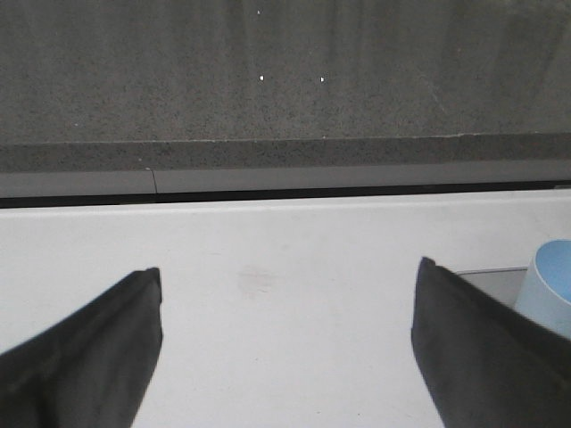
Operator: From the camera's point of view, how much farther is the spot at 230,301 than the spot at 471,414?
[A] 55 centimetres
[B] 36 centimetres
Robot: [B]
Operator: From the camera's point of view, how much farther is the spot at 227,102 than the spot at 427,279?
[A] 123 centimetres
[B] 47 centimetres
[C] 76 centimetres
Robot: [B]
Operator: From the camera's point of view, how much farther is the spot at 428,63 than the spot at 284,205?
[A] 12 centimetres
[B] 7 centimetres
Robot: [A]
